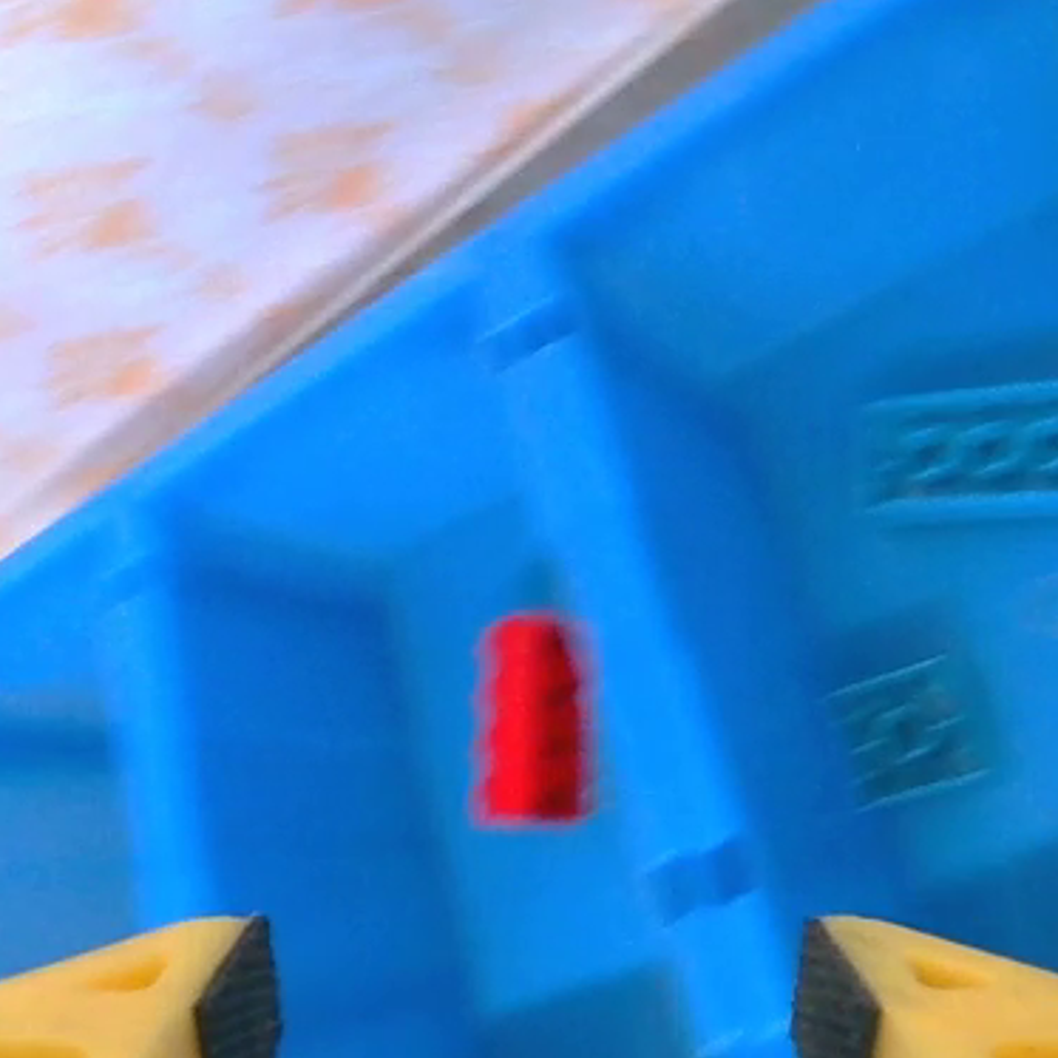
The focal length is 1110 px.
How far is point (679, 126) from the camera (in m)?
0.26
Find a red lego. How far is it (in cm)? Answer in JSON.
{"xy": [529, 716], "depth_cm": 34.3}
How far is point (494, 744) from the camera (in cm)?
34.8
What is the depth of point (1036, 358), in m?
0.31
